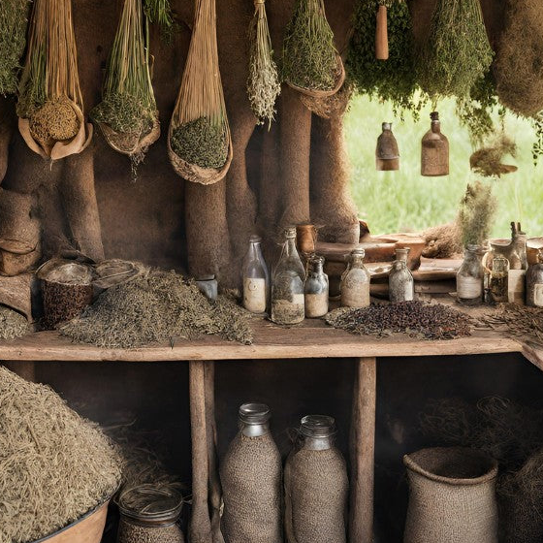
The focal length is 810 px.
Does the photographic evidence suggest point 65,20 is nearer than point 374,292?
Yes

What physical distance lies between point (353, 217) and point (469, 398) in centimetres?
126

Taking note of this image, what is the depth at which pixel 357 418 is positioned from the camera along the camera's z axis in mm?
3887

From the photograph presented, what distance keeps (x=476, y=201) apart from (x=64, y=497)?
2.71 meters

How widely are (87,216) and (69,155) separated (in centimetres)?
36

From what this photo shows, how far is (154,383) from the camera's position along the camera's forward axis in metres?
4.58

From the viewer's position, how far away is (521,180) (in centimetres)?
489

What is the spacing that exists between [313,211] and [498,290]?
3.50 feet

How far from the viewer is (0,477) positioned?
3.10 m

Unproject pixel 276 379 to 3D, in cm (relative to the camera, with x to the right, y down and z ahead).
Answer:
(3, 61, 461)

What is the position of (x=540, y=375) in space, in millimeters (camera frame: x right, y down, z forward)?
(1485, 574, 4492)

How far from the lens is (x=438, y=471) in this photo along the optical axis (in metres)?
3.97

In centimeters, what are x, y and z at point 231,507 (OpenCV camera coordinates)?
(-19, 111, 389)

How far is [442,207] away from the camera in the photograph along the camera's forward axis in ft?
16.6

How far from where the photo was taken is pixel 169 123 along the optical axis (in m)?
4.05

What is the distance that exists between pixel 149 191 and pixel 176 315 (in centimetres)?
89

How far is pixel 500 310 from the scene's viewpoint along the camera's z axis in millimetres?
4037

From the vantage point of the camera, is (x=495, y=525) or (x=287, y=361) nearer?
(x=495, y=525)

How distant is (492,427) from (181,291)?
1.80m

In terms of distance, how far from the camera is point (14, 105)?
12.9ft
